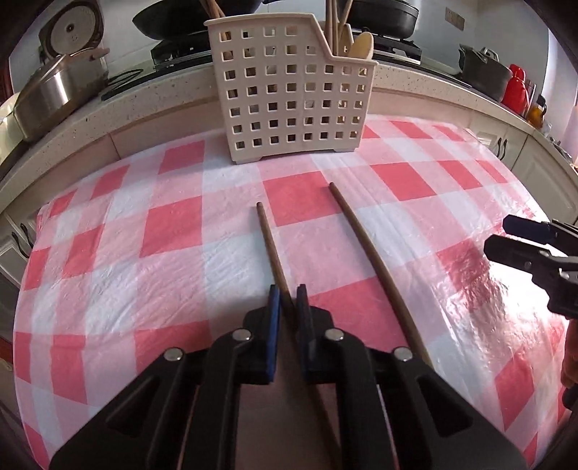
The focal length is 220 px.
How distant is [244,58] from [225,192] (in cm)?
12.0

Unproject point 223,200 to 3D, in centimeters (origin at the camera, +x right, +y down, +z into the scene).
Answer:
(-5.5, -3.3, 18.5)

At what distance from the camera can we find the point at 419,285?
5.18 inches

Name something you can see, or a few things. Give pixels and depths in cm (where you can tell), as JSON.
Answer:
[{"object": "rice cooker", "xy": [54, 90]}, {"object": "white perforated utensil holder", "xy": [289, 97], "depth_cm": 16.8}, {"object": "red bottle", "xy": [516, 86]}, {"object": "red-and-white checked cloth", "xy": [144, 271], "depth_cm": 14.1}]

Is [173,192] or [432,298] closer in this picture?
[432,298]

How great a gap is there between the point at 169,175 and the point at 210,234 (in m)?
0.110

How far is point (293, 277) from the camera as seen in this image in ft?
0.457

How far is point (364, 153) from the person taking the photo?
0.231 m

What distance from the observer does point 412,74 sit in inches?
9.32

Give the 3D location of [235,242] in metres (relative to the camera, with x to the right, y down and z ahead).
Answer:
(-0.038, 0.003, 0.157)

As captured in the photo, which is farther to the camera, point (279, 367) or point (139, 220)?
point (139, 220)

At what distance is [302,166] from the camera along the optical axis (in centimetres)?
21.2

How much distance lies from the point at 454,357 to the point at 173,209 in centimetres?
24.7

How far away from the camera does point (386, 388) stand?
0.201 ft

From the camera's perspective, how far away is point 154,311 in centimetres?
12.3

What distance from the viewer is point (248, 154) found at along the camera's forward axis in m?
0.209

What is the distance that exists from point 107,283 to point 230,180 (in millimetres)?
145

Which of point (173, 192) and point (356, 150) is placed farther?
point (356, 150)
